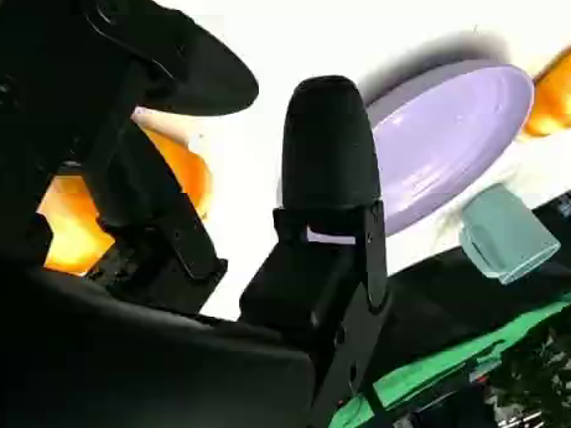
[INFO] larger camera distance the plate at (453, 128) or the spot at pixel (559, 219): The spot at pixel (559, 219).
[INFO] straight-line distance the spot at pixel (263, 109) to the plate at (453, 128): 7.0 inches.
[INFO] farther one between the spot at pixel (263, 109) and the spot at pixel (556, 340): The spot at pixel (556, 340).
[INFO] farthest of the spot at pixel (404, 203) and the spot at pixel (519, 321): The spot at pixel (519, 321).
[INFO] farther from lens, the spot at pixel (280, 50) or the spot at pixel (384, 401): The spot at pixel (384, 401).
